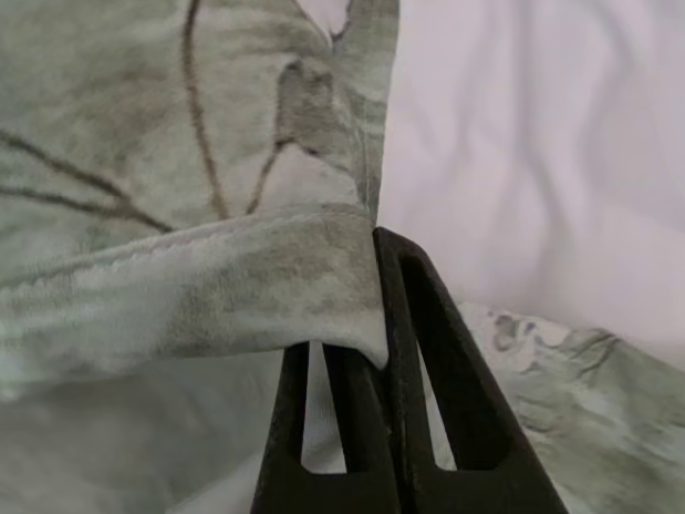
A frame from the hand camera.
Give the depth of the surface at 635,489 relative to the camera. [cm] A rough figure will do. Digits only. 24
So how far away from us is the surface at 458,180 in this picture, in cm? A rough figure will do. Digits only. 29
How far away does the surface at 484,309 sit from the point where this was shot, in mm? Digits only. 280
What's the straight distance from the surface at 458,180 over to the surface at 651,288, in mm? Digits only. 84
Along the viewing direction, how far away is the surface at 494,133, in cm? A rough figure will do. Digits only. 28
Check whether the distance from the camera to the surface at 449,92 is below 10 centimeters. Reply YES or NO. NO
